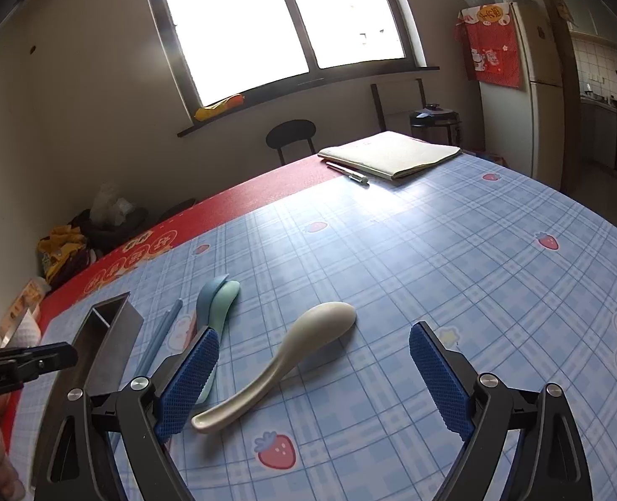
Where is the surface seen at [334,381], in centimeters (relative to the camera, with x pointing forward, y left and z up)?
(15.4, -1.7, -8.5)

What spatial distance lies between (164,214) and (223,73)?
2.677 feet

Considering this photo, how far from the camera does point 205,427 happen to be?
13.0 cm

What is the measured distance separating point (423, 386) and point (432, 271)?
105 mm

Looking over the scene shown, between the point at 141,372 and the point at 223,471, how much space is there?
5.48 inches

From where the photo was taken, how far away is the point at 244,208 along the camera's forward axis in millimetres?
449

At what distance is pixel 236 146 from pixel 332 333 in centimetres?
122.3

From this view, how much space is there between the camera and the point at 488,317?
0.493ft

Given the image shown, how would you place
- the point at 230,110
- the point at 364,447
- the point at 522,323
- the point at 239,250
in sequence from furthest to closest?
the point at 230,110
the point at 239,250
the point at 522,323
the point at 364,447

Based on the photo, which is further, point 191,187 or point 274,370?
point 191,187

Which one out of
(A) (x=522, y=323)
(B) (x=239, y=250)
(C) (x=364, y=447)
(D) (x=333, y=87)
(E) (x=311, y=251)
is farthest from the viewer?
(D) (x=333, y=87)

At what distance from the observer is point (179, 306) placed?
0.879ft

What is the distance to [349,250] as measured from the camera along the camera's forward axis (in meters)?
0.263

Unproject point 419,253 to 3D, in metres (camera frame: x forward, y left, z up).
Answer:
(0.228, -0.104, -0.002)

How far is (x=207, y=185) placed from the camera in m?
1.227

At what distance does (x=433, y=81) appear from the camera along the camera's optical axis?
4.096ft

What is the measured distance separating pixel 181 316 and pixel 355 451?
8.84 inches

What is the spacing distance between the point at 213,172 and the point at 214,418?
1253 mm

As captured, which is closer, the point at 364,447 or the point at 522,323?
the point at 364,447

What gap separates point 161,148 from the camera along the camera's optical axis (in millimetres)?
1069

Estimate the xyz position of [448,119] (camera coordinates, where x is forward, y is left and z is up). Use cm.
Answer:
(98.4, -65.2, 62.4)

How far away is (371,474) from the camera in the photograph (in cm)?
9.7

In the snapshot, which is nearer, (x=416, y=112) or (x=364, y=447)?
(x=364, y=447)
